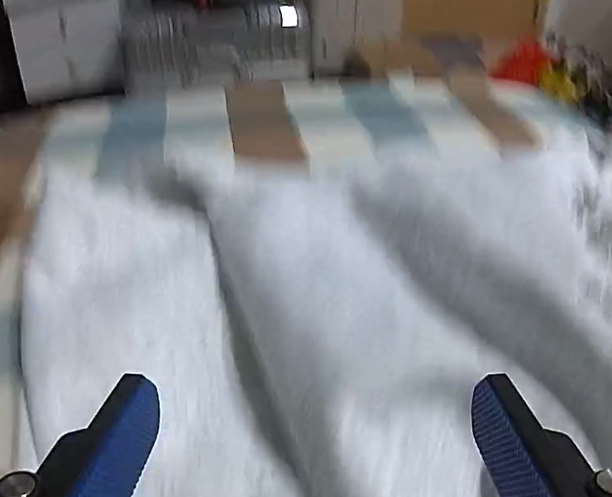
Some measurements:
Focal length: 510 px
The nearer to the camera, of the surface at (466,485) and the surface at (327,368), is the surface at (466,485).
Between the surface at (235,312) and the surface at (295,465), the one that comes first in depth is the surface at (295,465).
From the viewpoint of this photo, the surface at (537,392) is 21.4 cm away.
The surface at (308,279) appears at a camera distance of 25.6 cm.
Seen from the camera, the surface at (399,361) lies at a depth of 22.4 cm.
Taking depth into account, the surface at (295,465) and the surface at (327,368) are 4.6 cm apart.
